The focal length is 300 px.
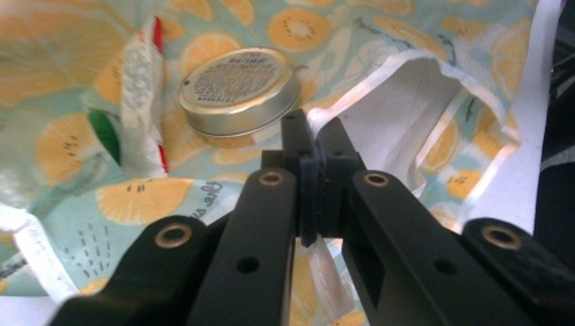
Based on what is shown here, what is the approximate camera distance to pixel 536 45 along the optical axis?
10.29 inches

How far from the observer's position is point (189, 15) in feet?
0.711

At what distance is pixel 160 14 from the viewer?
215 mm

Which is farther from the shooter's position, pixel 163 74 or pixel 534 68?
pixel 534 68

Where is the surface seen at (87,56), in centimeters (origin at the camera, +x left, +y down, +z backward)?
(14.0, -7.5, -20.5)

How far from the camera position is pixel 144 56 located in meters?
0.196

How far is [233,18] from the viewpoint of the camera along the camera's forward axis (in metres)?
0.222

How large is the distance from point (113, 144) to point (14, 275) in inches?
3.22

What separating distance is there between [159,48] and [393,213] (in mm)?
204

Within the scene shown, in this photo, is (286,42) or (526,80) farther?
(526,80)

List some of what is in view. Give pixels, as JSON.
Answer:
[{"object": "round gold tin", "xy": [242, 88]}]

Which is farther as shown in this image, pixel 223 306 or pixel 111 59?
pixel 111 59

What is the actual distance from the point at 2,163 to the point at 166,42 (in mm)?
122

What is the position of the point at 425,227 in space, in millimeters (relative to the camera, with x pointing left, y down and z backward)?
(-26, 12, -56)

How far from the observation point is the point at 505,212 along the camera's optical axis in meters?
0.205

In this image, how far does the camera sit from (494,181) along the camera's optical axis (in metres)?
0.212

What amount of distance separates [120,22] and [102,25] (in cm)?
1.2

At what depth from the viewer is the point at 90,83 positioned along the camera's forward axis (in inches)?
7.96
